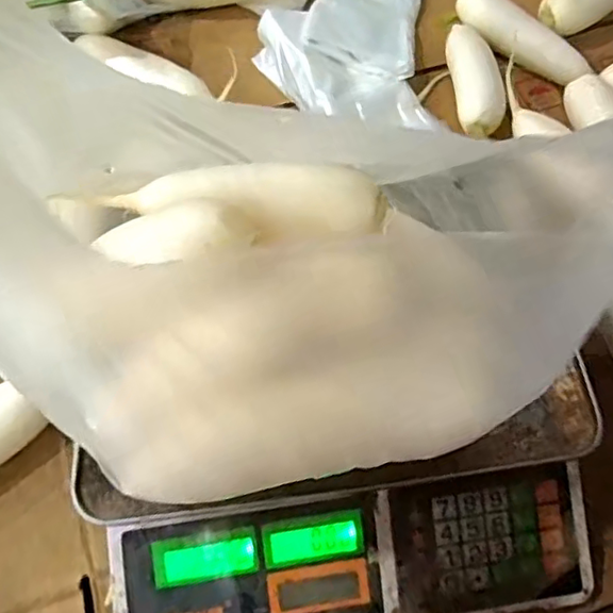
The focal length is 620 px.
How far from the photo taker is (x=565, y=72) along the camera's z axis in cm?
62.2

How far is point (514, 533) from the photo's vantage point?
43.2 cm

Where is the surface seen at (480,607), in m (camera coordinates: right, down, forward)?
(0.120, 0.200, 0.436)

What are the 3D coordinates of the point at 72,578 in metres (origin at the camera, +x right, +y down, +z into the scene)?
(-0.160, 0.186, 0.482)

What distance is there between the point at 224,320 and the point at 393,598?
0.794 feet

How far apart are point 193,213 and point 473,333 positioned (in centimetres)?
15.6

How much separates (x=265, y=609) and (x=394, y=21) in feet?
1.916

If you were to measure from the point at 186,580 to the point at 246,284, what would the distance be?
0.719 ft

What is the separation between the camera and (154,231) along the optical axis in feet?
0.991

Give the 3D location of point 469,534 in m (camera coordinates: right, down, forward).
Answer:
(0.113, 0.152, 0.433)

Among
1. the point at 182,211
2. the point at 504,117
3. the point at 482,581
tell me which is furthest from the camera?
the point at 504,117

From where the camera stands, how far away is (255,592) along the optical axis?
434 mm

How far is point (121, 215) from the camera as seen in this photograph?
1.245 feet

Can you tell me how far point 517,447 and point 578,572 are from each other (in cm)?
11.2

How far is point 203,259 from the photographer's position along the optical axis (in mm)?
311

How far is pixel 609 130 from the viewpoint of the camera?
28.6 centimetres

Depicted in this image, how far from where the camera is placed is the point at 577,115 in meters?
0.613

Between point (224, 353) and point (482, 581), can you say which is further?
point (482, 581)

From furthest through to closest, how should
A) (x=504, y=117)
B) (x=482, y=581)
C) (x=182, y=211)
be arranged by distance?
(x=504, y=117) → (x=482, y=581) → (x=182, y=211)

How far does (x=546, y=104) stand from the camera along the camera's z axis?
2.146ft

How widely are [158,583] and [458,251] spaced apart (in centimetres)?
28.8

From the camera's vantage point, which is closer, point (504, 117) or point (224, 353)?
point (224, 353)
